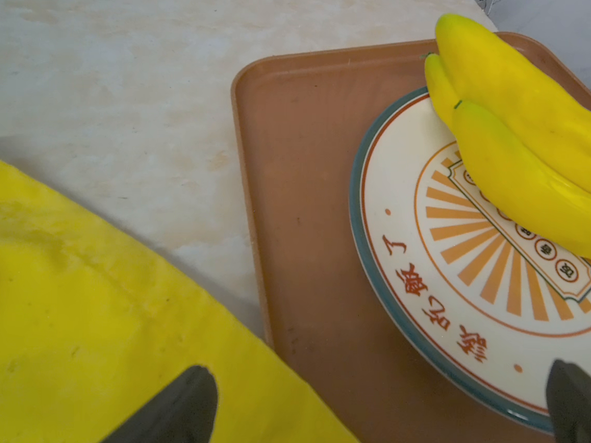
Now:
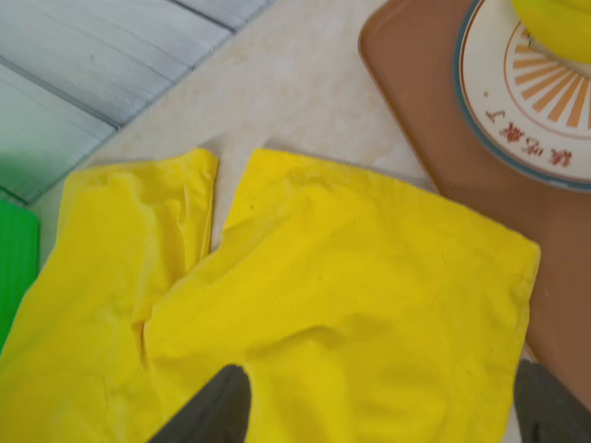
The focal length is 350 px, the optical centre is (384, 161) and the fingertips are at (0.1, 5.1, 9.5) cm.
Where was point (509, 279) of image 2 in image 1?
out of view
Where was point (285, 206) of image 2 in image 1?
out of view
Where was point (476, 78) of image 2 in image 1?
[379, 189]
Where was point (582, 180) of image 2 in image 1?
[497, 390]
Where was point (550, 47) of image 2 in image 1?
[481, 186]
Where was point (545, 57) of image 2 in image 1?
[466, 199]
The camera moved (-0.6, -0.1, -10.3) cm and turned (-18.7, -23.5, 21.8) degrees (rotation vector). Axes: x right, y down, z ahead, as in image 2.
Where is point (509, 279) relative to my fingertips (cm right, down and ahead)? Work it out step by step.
Same point in image 1: out of view, so can't triangulate
Estimated depth ≈ 23.4 cm
Right of the camera ≈ 8.3 cm
Down from the camera ≈ 7.3 cm
Offset = (right, down, depth) - fingertips = (8.3, 7.3, 23.4) - (0.1, 5.1, 9.5) = (8.2, 2.2, 13.9) cm
Between the fingers? no
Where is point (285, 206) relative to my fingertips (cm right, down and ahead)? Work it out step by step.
Same point in image 1: out of view, so can't triangulate
Estimated depth ≈ 32.3 cm
Right of the camera ≈ -9.1 cm
Down from the camera ≈ 3.8 cm
Offset = (right, down, depth) - fingertips = (-9.1, 3.8, 32.3) - (0.1, 5.1, 9.5) = (-9.2, -1.3, 22.8) cm
Between the fingers? no
